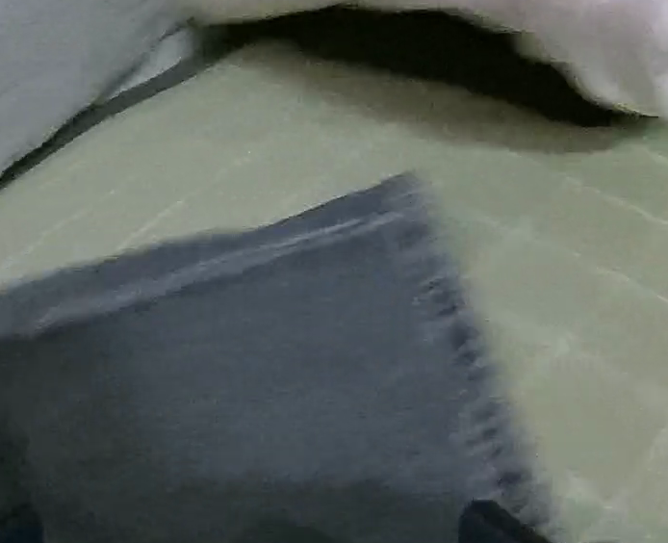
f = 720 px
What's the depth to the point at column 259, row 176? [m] 0.335 metres, roughly.
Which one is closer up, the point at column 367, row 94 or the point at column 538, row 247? Closer: the point at column 538, row 247
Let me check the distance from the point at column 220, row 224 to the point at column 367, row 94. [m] About 0.113 metres, straight-line.
